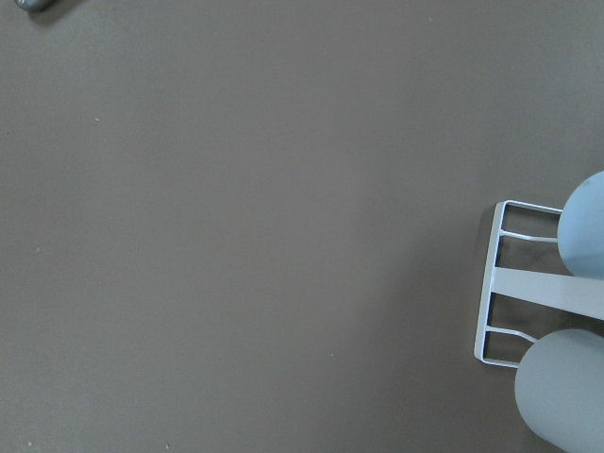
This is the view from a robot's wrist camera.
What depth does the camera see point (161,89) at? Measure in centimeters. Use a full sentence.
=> The z-distance from the camera to point (161,89) is 37 cm.
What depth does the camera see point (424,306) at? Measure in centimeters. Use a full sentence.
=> Point (424,306) has a depth from the camera of 36 cm.
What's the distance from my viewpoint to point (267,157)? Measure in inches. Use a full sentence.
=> In this image, the depth of point (267,157) is roughly 14 in.
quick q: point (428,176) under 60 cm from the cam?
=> yes
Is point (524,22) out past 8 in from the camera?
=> yes
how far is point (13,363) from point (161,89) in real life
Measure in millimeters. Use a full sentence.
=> The real-world distance between point (161,89) and point (13,363) is approximately 254 mm.
